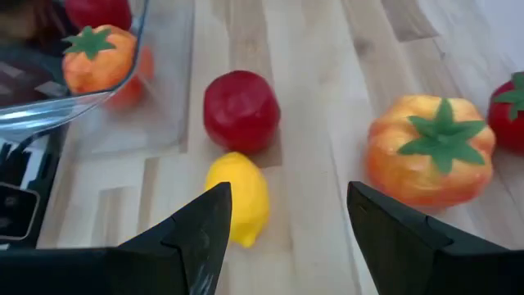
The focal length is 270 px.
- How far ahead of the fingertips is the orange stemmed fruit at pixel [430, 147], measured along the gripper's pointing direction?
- Approximately 5.8 cm.
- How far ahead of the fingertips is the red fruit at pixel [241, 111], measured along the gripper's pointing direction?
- Approximately 10.7 cm.
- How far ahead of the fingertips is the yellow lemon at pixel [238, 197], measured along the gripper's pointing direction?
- Approximately 7.1 cm.
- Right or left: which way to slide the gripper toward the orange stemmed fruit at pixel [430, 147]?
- Right.
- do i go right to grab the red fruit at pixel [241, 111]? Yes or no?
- No.
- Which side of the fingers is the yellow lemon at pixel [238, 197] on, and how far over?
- Left by 3.1 cm.
